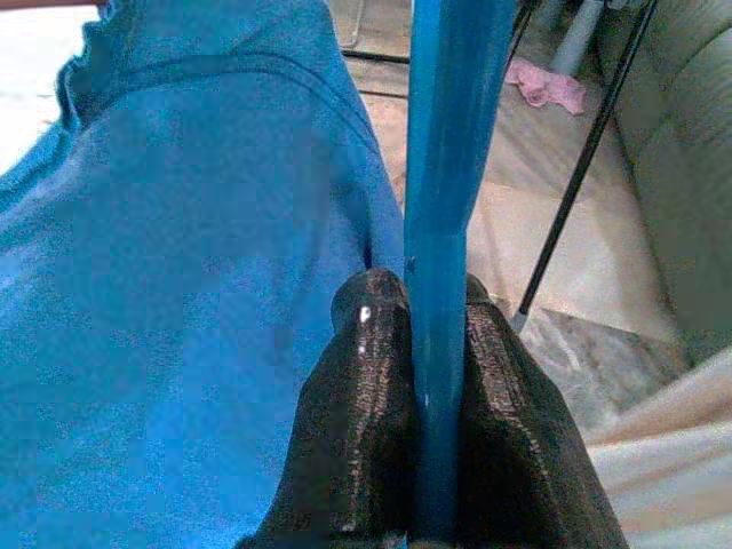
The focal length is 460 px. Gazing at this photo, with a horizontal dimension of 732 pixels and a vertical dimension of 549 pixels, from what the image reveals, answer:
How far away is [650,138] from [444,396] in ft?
3.405

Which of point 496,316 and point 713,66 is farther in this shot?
point 713,66

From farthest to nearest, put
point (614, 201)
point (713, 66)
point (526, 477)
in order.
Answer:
1. point (614, 201)
2. point (713, 66)
3. point (526, 477)

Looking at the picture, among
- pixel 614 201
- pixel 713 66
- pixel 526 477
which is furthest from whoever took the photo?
pixel 614 201

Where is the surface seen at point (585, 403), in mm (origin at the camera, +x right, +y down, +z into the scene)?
(384, 230, 810)

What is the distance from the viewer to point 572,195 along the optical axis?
0.668 m

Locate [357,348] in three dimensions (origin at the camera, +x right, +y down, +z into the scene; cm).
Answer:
(-0.1, 1.1, 6.6)

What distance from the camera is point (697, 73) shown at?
2.645ft

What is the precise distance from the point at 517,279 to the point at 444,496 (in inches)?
35.32

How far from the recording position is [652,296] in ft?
3.023

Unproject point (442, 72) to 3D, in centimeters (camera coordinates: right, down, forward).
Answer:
(0.9, -2.3, 5.4)

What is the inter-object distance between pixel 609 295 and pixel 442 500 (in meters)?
0.975

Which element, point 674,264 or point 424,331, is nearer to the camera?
point 424,331

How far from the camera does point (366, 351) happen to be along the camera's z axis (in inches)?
2.56

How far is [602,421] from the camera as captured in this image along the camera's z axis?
0.796 metres

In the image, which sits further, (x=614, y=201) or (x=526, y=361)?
(x=614, y=201)

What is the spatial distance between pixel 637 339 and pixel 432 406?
0.967 meters

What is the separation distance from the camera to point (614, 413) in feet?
2.648

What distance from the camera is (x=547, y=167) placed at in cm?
106.9

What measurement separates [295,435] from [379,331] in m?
0.018

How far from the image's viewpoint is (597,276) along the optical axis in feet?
3.068

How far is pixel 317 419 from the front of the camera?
60 mm

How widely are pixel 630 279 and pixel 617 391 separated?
9.66 inches
